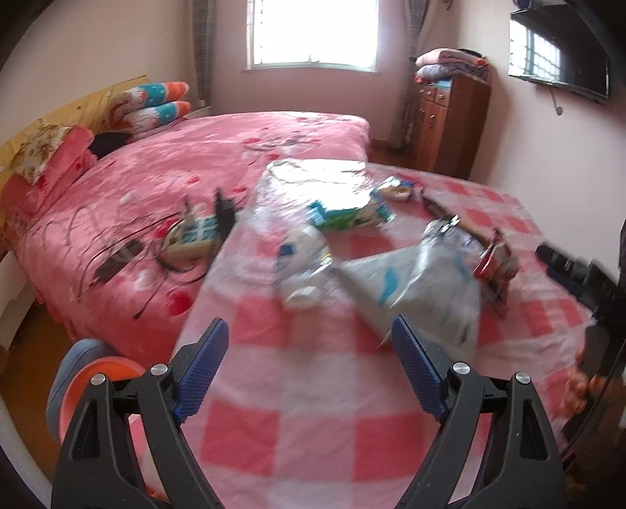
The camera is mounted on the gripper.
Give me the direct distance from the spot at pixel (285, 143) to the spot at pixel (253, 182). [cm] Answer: approx 33.8 cm
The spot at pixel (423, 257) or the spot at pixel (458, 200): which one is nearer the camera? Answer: The spot at pixel (423, 257).
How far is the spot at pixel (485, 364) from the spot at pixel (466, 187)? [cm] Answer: Approximately 42.7 cm.
